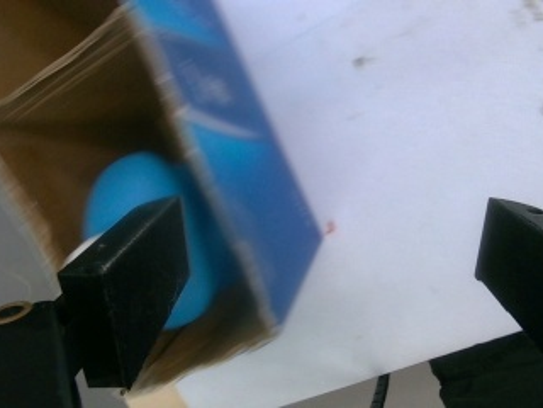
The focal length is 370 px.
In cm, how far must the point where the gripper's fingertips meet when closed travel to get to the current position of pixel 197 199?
9.2

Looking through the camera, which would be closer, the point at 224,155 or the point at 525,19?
the point at 224,155

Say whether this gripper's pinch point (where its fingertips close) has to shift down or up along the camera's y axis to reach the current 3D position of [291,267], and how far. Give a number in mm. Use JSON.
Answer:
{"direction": "down", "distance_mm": 30}

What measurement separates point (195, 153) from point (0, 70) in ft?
0.438

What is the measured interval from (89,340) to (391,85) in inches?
10.71

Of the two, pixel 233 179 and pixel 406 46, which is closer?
pixel 233 179

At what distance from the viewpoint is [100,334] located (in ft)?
0.235

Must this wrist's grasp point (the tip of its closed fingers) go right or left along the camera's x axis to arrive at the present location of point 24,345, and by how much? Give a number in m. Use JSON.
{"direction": "left", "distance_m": 0.056}

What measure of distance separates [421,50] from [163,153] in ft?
0.734

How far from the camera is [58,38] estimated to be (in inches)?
10.33

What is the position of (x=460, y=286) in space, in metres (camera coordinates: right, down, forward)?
(0.159, 0.069, 0.298)

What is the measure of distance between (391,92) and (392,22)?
0.168 ft

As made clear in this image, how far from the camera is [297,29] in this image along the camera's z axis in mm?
290

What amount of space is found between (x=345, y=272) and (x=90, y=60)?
0.794 ft

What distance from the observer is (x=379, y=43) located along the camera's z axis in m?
0.277

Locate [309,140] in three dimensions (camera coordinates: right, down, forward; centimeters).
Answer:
(3.2, -5.3, 30.4)

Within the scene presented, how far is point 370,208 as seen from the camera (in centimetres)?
30.3

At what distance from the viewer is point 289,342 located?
34.4 centimetres

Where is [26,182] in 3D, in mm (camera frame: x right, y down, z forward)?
(-122, -11, 191)

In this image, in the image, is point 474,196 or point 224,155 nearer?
point 224,155

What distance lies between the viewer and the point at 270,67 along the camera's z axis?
0.984ft

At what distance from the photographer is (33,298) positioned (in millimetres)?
1303

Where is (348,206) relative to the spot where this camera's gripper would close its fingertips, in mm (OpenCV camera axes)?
(48, -5, 194)

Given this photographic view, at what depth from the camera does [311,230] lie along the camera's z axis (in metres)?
0.289

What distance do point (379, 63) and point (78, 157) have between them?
0.221m
